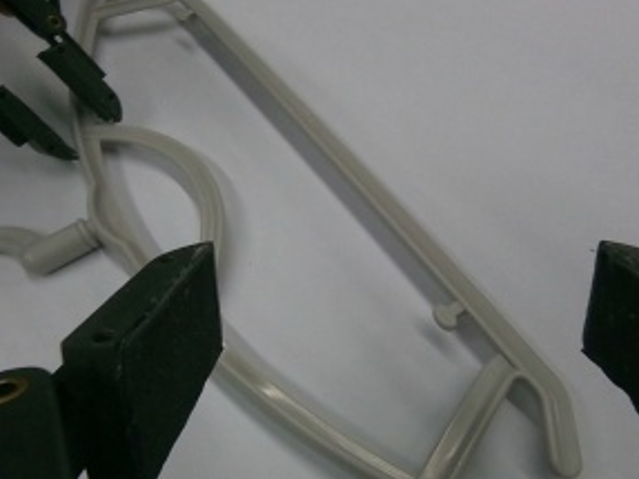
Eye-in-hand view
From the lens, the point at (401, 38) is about 10.8 inches away.
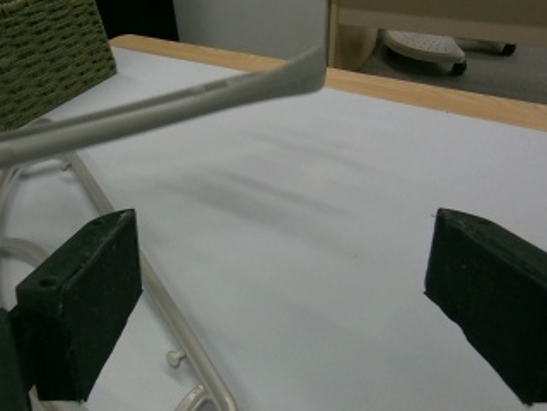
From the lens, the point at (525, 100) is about 59.1 inches away.
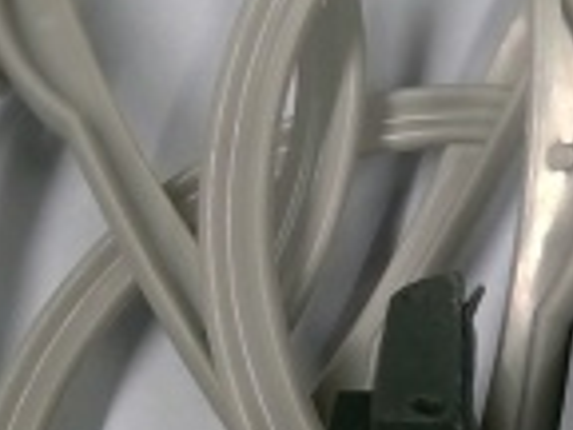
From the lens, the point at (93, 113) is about 5.1 inches away.
